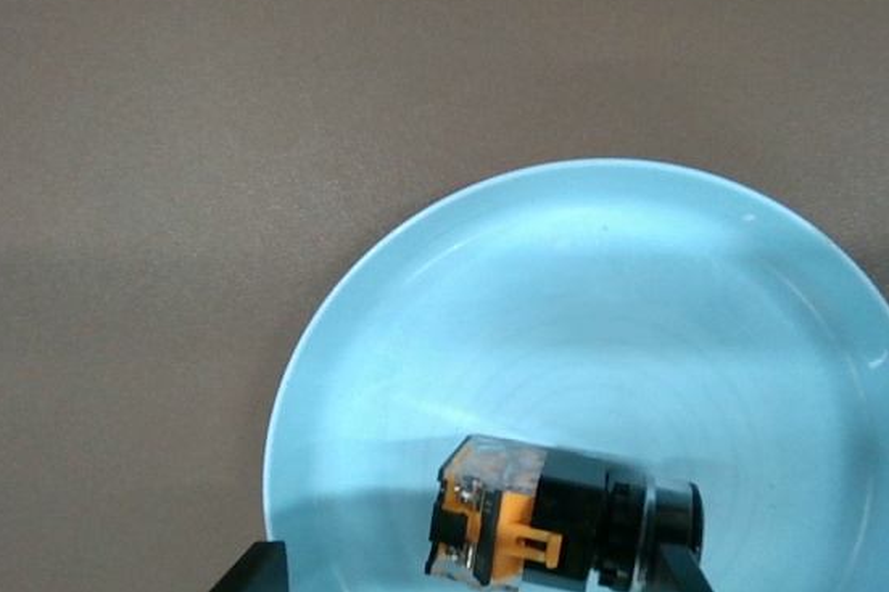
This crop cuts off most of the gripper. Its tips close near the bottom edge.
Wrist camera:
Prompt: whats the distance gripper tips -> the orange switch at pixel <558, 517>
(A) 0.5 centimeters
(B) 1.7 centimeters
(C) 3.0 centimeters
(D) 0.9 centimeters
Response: (C)

